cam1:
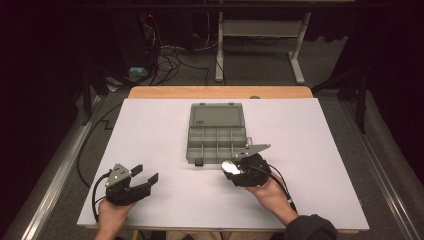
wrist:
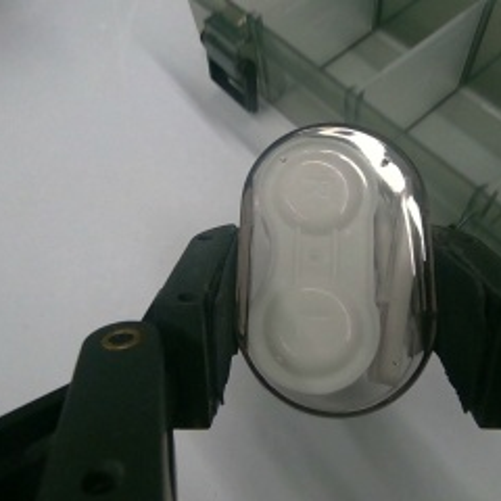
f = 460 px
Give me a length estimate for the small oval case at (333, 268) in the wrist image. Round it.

2 in

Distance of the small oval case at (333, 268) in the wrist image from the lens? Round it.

3 in

